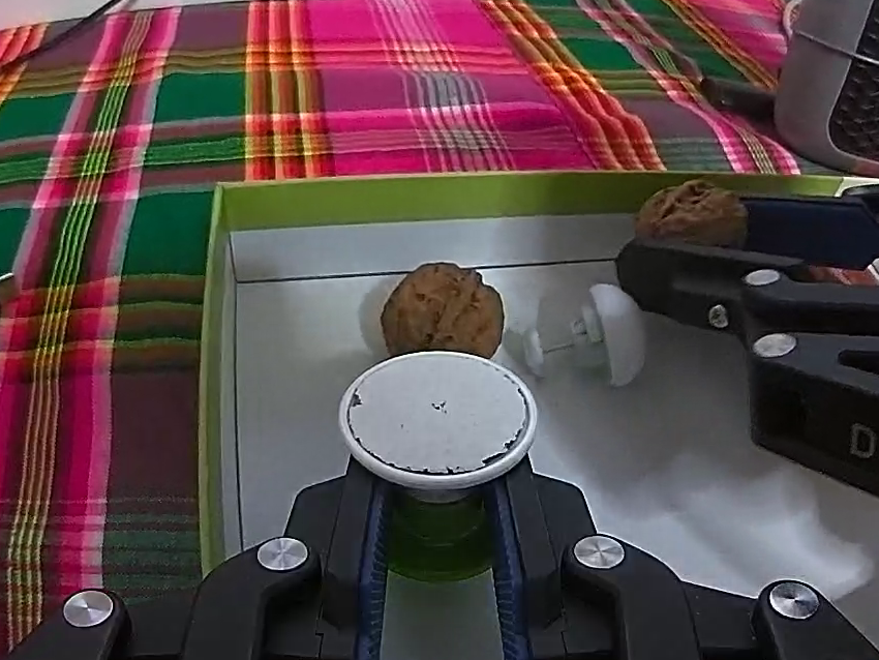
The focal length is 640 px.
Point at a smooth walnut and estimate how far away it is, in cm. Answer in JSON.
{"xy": [441, 312], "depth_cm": 14.2}
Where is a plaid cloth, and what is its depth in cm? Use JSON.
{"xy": [21, 186], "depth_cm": 18.5}
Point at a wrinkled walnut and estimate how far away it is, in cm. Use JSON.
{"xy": [692, 212], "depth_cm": 15.0}
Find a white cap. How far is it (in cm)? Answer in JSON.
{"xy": [435, 421], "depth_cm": 10.5}
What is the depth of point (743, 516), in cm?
13.6
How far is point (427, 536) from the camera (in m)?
0.10
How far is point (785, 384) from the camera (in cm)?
8.3
